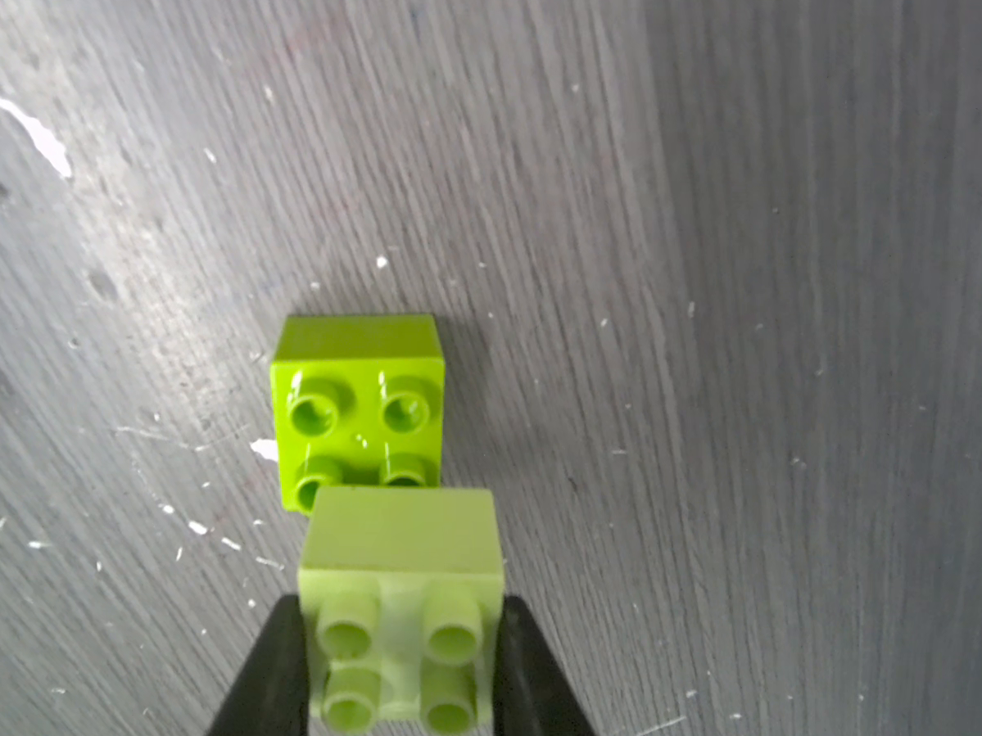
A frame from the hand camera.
The real-world width of the green brick @ [403, 559] is close to 3.1 centimetres.
